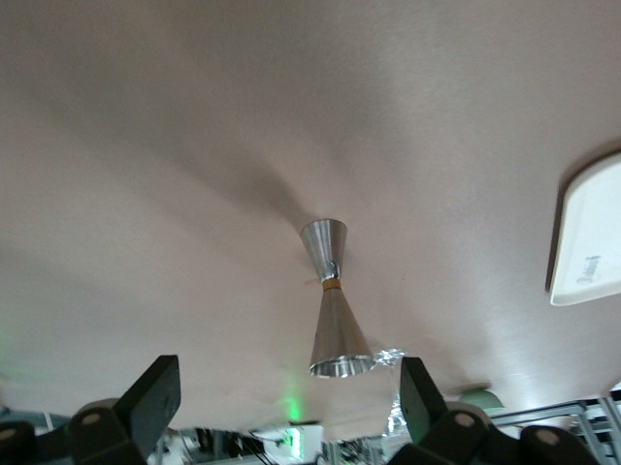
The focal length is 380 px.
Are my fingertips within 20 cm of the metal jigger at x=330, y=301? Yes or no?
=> Yes
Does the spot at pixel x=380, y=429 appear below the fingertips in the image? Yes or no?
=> Yes
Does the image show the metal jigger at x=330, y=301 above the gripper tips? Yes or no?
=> Yes
